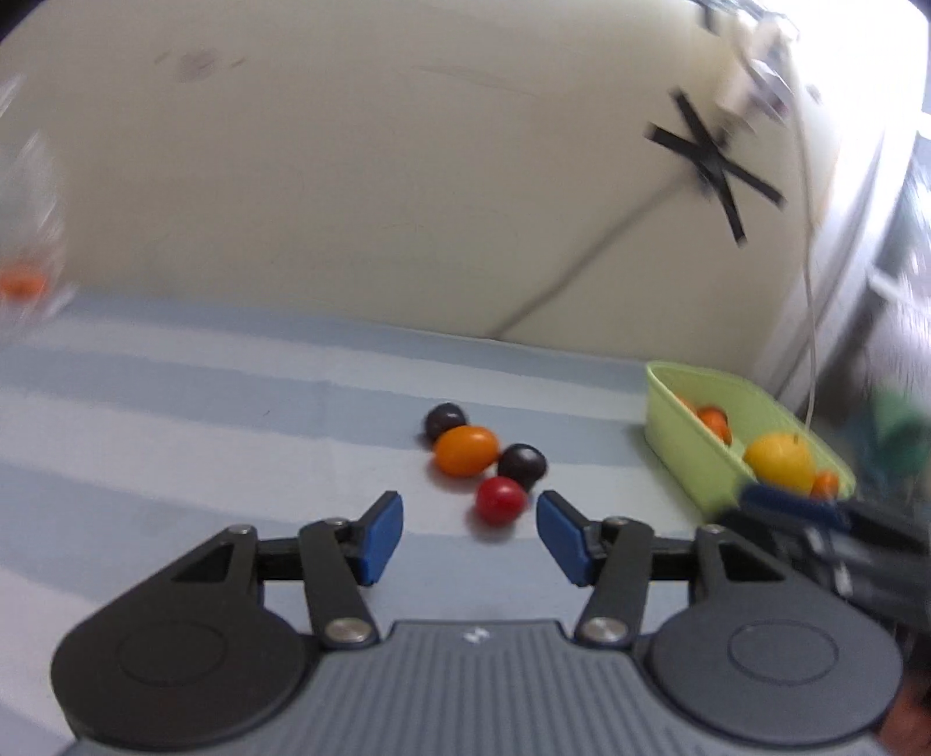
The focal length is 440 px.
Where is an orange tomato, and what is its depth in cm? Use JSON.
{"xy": [464, 450], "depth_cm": 22.2}
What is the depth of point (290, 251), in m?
0.34
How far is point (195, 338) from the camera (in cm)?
27.3
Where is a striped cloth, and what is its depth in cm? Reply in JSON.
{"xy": [153, 426], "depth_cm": 19.0}
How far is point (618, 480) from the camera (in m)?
0.27
